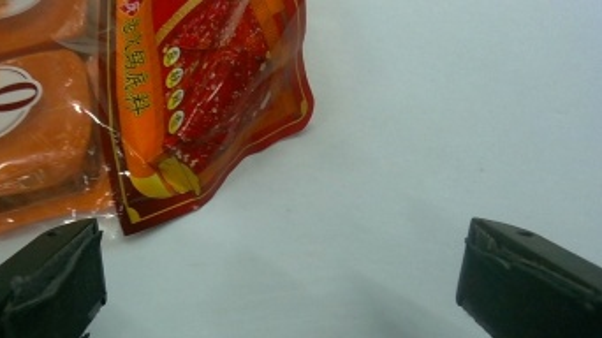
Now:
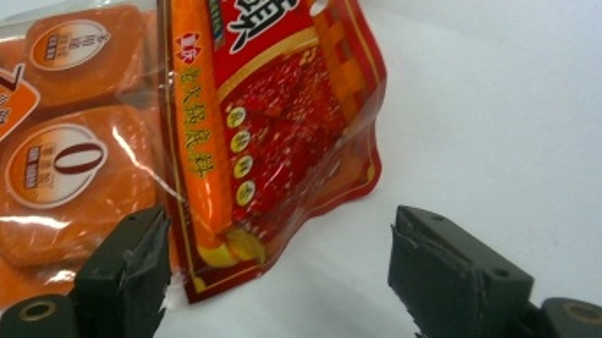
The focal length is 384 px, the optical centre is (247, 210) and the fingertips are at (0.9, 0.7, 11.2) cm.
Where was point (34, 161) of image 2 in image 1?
out of view
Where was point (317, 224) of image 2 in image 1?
[256, 160]
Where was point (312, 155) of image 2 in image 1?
[237, 79]
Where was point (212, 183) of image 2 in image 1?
[147, 119]
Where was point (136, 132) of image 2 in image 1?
[73, 74]
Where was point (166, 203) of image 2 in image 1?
[99, 137]
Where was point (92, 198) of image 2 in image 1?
[25, 133]
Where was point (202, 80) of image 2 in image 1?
[143, 27]
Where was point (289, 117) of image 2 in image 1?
[216, 45]
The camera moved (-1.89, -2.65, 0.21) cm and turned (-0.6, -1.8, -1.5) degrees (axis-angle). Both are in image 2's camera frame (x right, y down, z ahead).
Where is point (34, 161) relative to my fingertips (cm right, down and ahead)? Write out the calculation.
Match in image 1: out of view, so can't triangulate
Depth by eye ≈ 14.3 cm
Right of the camera = (x - centre x) * depth / focal length = (34 - 247) * 14.3 / 384 = -7.9 cm
Down from the camera = (y - centre y) * depth / focal length = (161 - 210) * 14.3 / 384 = -1.8 cm
Offset = (right, down, depth) - fingertips = (-7.9, -1.8, 14.3) - (0.9, 0.7, 11.2) = (-8.8, -2.5, 3.1) cm
Between the fingers? no
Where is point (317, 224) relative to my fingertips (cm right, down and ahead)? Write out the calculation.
Match in image 1: (256, 160)
Lens distortion: small
Corrected for the turn = (256, 160) rotated by (0.6, 1.8, 1.5) degrees = (269, 156)
Parallax in y = 156 - 224 = -68 px
Pixels from centre = 156 - 210 = -54 px
Depth = (focal length * move down - pixels from centre * move ahead) / parallax = (384 * (-2.65) - (-54) * 0.21) / (-68) = (-1017.6 - (-11.34)) / (-68) = -1006.26 / (-68) = 14.8 cm
Right of the camera = (x - centre x) * depth / focal length = (317 - 247) * 14.8 / 384 = 2.7 cm
Down from the camera = (y - centre y) * depth / focal length = (224 - 210) * 14.8 / 384 = 0.5 cm
Offset = (right, down, depth) - fingertips = (2.7, 0.5, 14.8) - (0.9, 0.7, 11.2) = (1.8, -0.2, 3.6) cm
Between the fingers? no
